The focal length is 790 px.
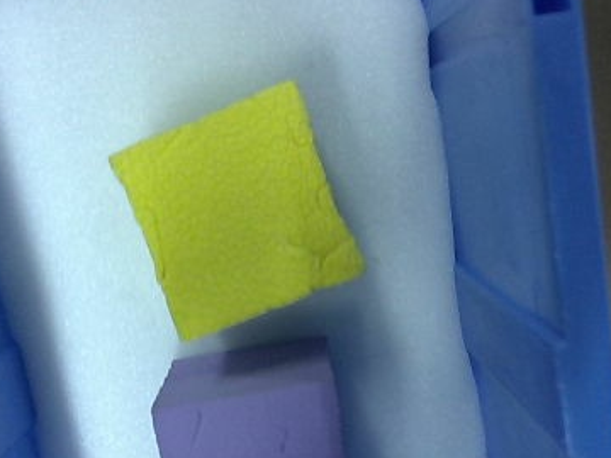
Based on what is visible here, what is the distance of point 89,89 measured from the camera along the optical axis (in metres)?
0.283

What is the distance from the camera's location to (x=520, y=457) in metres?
0.248

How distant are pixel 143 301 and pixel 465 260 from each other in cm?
11.8

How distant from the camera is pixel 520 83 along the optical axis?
0.195 metres

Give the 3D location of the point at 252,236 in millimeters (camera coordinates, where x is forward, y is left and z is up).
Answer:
(227, 16, -2)

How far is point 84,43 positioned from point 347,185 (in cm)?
10.6

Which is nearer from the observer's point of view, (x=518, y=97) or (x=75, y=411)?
(x=518, y=97)

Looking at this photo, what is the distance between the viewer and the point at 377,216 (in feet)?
0.947

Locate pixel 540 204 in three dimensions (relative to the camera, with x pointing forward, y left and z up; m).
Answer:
(0.193, -0.057, 0.006)

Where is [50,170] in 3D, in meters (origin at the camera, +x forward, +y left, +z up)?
(0.285, 0.093, 0.021)

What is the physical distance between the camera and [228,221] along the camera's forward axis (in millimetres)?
227

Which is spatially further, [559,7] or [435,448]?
[435,448]

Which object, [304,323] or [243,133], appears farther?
[304,323]

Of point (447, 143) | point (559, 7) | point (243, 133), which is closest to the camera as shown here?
point (559, 7)

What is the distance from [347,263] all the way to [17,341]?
5.47 inches

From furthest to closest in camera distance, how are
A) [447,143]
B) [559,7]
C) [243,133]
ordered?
[447,143]
[243,133]
[559,7]

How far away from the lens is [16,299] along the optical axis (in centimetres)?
28.9

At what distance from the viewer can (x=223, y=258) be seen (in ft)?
0.748

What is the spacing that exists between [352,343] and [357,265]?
7.1 centimetres

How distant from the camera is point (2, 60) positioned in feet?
0.922

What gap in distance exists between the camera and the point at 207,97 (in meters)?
0.284

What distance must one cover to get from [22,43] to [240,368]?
13.8 cm

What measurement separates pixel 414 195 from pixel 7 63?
0.501 ft
